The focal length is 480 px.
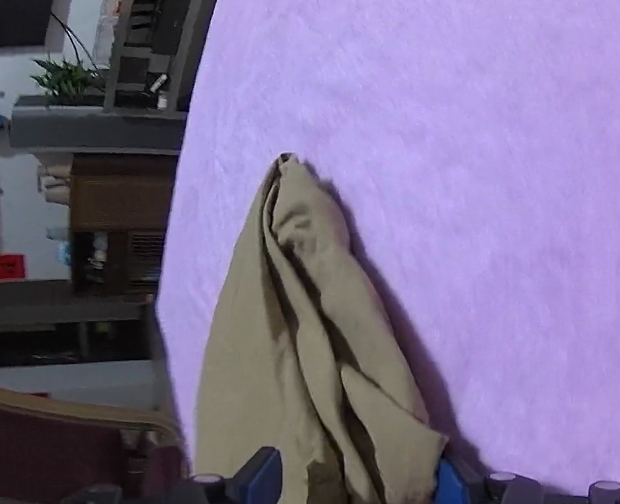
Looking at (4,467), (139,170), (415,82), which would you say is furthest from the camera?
(139,170)

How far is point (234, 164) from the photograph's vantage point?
0.389 m

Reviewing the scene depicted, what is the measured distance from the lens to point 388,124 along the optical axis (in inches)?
7.59

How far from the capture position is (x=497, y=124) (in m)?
0.139

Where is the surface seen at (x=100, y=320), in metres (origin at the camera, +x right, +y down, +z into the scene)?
(-1.914, 0.545, 4.063)

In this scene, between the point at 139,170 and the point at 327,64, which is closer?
the point at 327,64

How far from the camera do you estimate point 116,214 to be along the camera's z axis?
7.375 ft

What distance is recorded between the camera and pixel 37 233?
247.3cm

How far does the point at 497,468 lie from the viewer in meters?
0.128

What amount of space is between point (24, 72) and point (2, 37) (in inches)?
9.17

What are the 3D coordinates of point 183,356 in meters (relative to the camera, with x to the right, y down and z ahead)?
(-0.153, 0.121, 0.557)

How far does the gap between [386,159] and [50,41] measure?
2.385m

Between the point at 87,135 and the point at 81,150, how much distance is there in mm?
86

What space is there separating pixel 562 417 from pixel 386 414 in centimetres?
5.1

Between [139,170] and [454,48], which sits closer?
[454,48]

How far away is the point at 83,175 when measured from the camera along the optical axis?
6.883 ft

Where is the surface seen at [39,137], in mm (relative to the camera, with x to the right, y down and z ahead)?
(-1301, -606, 2027)

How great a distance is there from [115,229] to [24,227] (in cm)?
67.3

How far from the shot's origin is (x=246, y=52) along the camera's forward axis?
384 millimetres

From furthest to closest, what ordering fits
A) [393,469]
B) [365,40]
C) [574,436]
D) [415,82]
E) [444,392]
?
1. [365,40]
2. [415,82]
3. [444,392]
4. [393,469]
5. [574,436]

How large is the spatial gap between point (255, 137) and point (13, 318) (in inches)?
161.69

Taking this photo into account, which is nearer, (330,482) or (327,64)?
(330,482)

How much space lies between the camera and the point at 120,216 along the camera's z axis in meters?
2.267
